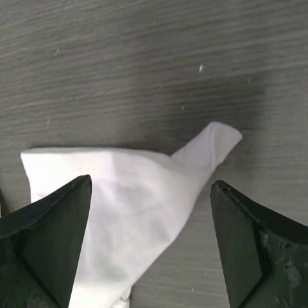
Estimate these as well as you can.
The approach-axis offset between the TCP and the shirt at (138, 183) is 0.7 in.
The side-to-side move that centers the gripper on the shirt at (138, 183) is 0.3 in to the left.
